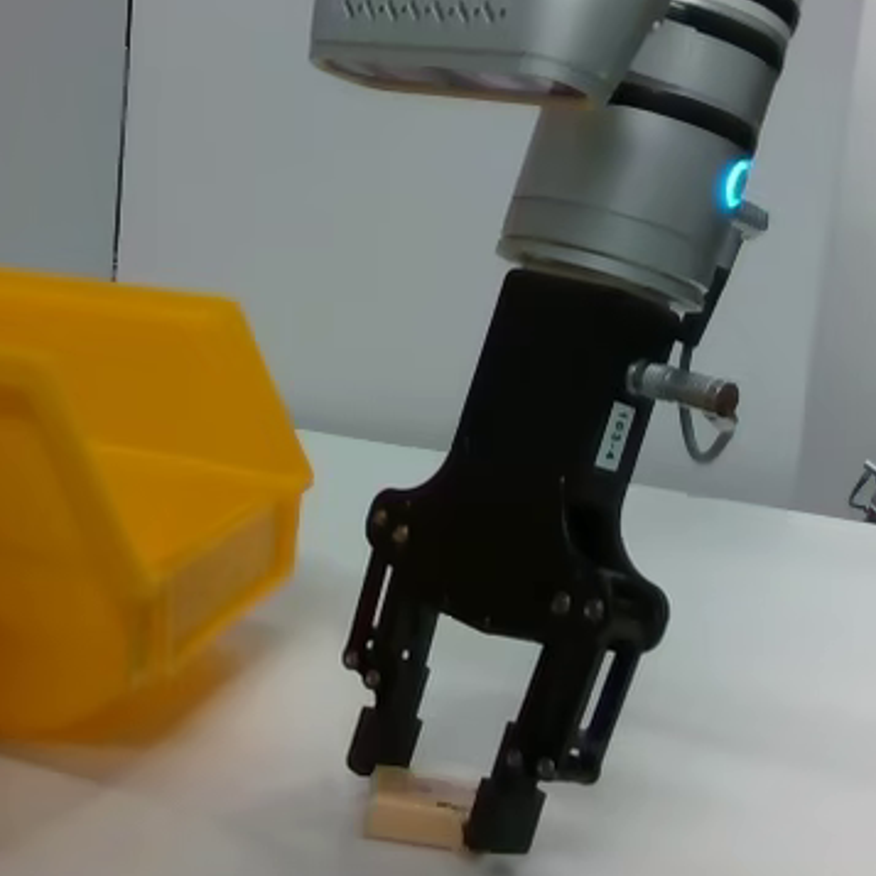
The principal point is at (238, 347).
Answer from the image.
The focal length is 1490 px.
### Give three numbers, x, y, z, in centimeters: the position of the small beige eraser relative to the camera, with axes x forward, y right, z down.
(40.1, 4.7, 12.6)

